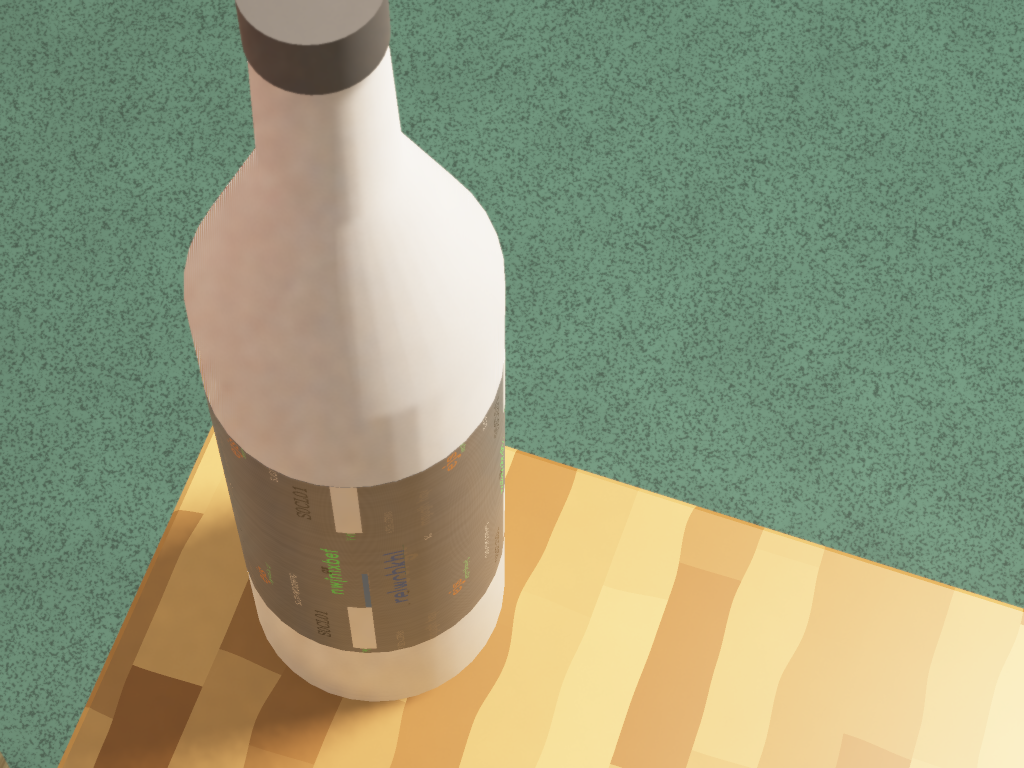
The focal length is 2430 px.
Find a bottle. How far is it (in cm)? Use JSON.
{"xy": [353, 365], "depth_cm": 54.7}
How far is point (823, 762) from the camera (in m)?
0.71
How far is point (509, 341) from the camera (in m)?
1.54
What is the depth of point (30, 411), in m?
1.51
